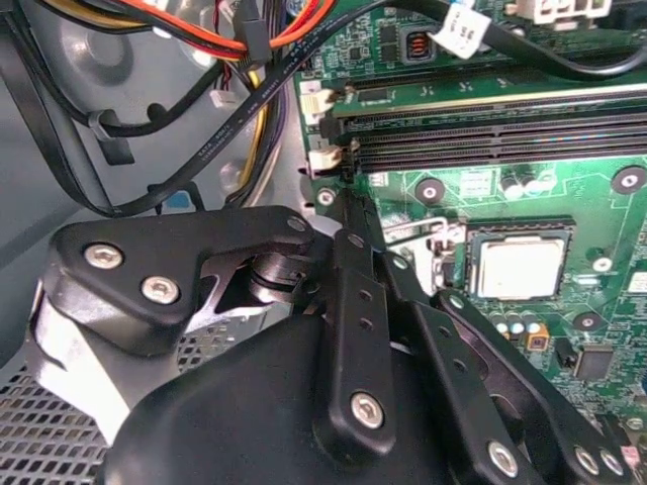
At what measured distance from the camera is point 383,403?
0.217ft

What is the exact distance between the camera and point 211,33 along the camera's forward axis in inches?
4.19

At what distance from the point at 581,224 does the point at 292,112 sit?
0.426 ft

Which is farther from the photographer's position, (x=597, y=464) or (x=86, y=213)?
(x=86, y=213)

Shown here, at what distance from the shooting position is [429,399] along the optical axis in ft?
0.264

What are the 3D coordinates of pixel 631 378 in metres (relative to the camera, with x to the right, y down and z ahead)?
(0.164, 0.073, 0.210)

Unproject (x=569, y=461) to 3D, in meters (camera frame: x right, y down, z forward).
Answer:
(0.048, 0.043, 0.077)

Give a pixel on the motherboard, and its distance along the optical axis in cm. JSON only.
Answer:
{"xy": [526, 203], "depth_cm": 16.5}

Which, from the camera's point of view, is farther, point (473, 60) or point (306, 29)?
point (473, 60)

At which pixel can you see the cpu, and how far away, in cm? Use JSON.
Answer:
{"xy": [519, 269], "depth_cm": 17.4}

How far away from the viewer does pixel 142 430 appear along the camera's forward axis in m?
0.053

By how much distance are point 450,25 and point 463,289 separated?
11.5 centimetres

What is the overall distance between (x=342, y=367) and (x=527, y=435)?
2.17 inches

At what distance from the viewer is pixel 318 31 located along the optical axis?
12.6cm

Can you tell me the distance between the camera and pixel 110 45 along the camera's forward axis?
16.4 cm

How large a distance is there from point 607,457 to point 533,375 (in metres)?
0.022

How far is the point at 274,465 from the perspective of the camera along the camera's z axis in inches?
2.24

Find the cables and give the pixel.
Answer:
[278, 40]

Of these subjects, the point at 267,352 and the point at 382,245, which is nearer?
the point at 267,352

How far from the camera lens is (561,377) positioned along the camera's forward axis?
21.7 centimetres
